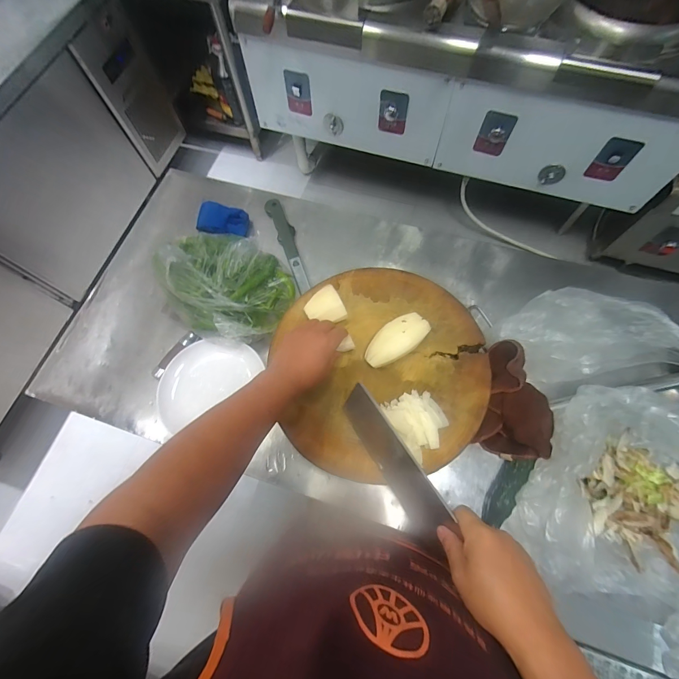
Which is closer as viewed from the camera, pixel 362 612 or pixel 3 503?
pixel 362 612

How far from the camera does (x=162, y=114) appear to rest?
5.588 ft

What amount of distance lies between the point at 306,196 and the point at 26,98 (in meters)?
1.140

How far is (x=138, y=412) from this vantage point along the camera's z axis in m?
0.627

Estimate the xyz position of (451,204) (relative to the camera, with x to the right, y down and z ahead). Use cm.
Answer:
(57.1, -69.3, 173.0)

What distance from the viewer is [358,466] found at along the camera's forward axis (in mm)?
510

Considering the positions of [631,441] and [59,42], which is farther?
[59,42]

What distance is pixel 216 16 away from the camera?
52.62 inches

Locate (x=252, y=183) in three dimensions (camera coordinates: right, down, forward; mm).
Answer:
(-492, -880, 1905)

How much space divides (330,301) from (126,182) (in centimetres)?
162.4

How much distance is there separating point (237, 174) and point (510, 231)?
1.563 m

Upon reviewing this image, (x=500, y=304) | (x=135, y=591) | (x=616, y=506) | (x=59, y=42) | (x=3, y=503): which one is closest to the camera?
(x=135, y=591)

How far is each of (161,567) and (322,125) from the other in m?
1.511

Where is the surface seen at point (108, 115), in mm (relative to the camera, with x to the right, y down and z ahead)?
(-958, -927, 1399)

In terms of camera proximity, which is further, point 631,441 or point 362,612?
point 631,441

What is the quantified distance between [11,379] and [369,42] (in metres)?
1.745

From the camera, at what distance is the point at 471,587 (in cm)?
32.5

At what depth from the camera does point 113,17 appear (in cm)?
131.3

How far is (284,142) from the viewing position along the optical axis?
191.9 cm

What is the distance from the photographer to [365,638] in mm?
255

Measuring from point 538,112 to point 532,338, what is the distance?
97.5cm

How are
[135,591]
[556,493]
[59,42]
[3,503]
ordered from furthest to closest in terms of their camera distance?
[3,503] → [59,42] → [556,493] → [135,591]

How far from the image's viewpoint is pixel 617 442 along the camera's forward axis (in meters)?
0.550
